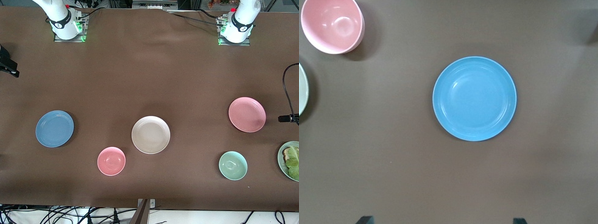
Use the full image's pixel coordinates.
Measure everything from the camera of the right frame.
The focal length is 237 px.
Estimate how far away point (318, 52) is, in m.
0.575
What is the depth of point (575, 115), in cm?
57.9
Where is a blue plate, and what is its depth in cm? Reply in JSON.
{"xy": [474, 98], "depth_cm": 57.6}
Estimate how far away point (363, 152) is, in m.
0.616
